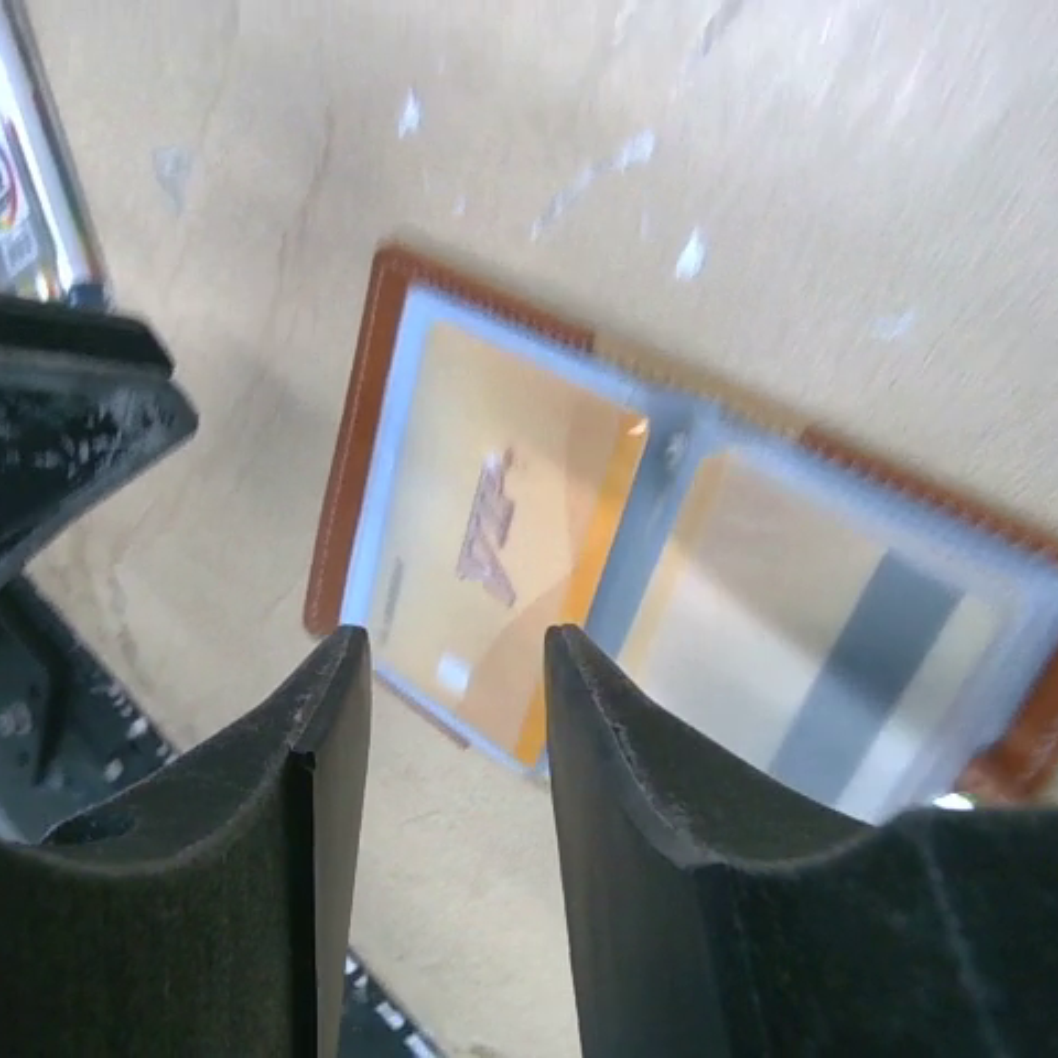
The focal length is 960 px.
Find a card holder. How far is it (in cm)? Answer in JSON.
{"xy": [891, 640], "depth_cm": 15.2}
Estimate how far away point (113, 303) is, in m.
0.283
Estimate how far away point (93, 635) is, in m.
0.346
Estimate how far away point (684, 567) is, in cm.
17.4
